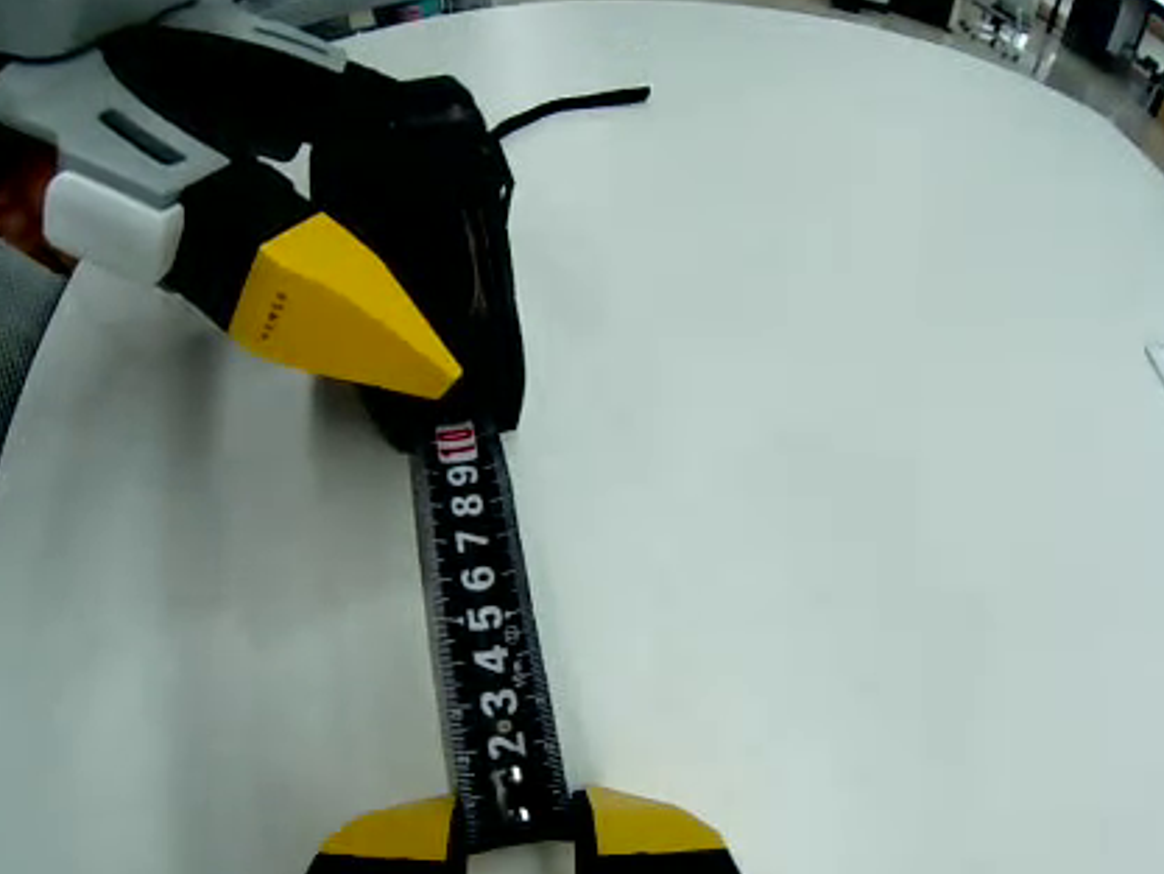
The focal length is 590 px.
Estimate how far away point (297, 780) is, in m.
0.13
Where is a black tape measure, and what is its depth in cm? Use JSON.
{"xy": [503, 749], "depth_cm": 11.3}
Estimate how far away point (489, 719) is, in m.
0.12
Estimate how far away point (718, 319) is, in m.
0.18
